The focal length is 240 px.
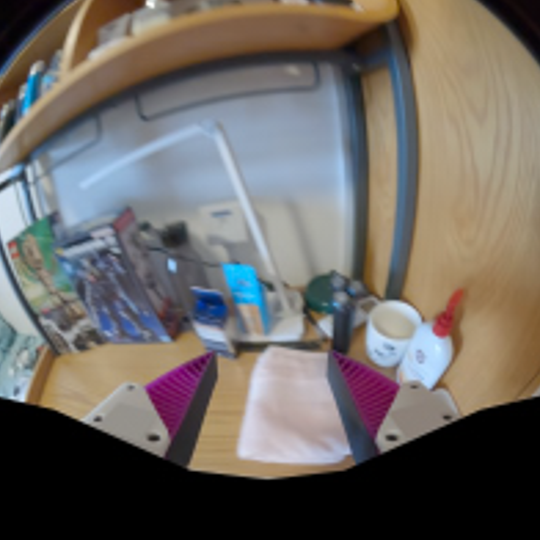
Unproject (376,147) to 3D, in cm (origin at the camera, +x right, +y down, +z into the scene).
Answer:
(20.9, -23.8, 39.5)

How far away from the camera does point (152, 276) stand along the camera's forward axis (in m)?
0.463

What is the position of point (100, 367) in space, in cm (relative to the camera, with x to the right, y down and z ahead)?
(-41.4, 24.6, 44.3)

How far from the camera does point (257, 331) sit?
0.471 m

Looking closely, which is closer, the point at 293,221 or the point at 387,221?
the point at 387,221

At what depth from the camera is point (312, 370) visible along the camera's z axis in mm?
377

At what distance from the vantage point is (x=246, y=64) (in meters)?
0.265

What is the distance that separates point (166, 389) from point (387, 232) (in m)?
0.468

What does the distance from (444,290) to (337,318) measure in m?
0.180

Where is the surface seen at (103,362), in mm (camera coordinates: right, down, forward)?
(-413, 235, 458)

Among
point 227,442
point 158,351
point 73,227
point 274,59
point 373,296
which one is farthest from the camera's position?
point 373,296

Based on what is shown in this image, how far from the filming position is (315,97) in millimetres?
409

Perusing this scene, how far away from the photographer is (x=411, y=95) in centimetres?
22.0

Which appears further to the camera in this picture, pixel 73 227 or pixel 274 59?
pixel 73 227

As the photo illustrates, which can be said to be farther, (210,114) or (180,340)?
(180,340)

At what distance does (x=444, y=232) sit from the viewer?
0.266 m

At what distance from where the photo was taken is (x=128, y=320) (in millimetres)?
458

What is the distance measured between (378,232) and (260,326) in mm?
317

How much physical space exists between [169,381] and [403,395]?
0.379ft

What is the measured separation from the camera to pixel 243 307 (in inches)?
17.28

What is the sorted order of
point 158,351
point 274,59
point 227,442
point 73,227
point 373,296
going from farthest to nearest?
point 373,296 → point 158,351 → point 73,227 → point 227,442 → point 274,59

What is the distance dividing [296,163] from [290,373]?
419 mm

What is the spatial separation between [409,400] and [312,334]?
16.01 inches
